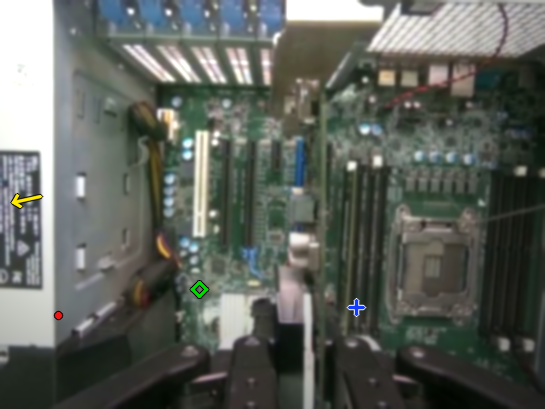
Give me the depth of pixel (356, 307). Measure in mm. 317 mm
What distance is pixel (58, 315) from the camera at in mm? 180 mm
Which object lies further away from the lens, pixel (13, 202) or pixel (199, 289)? Pixel (199, 289)
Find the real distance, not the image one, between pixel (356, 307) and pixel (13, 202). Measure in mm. 256 mm
